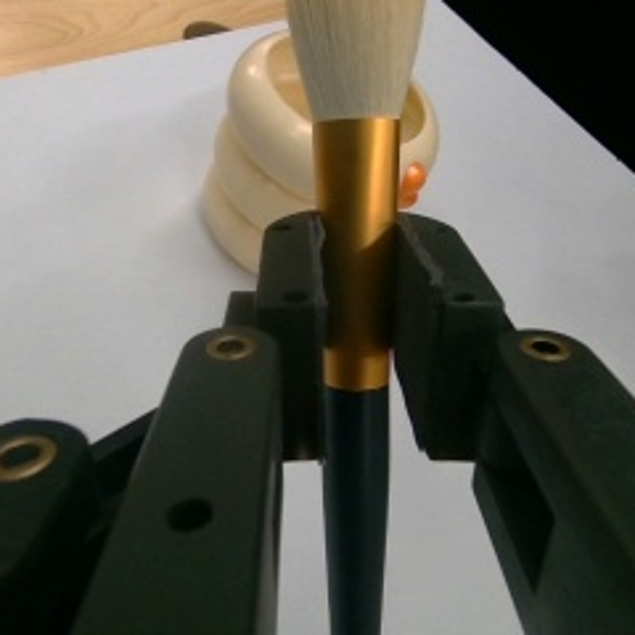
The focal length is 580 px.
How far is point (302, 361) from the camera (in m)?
0.083
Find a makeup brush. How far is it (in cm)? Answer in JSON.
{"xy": [355, 35], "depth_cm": 9.1}
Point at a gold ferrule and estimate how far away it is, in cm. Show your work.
Pixel: (355, 141)
Edge pixels: (355, 120), (355, 390)
Span in pixels = 390 - 120 = 270 px
True span ≈ 4.8 cm
Distance from the camera = focal length · true span / span in pixels = 580 · 4.8 / 270 = 10.3 cm
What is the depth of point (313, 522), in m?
0.253
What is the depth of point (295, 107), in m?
0.303
